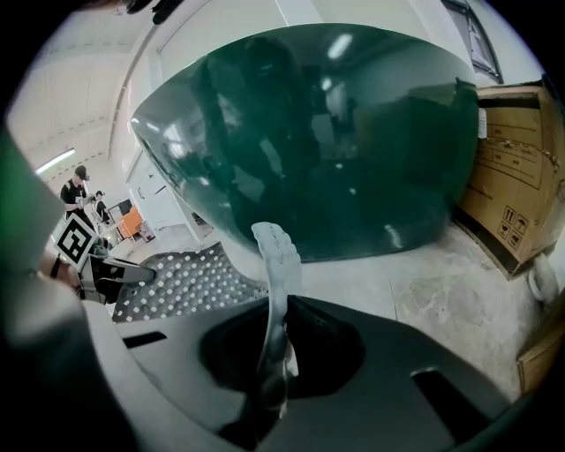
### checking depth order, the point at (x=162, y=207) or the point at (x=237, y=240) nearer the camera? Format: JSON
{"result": "point at (x=237, y=240)"}

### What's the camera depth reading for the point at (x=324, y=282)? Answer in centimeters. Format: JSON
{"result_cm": 34.4}

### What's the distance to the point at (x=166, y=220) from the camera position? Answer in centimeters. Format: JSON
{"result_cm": 88.6}

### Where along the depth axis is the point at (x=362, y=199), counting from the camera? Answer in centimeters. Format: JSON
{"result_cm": 23.7}

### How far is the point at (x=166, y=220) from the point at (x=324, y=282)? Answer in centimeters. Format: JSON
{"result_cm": 122.3}

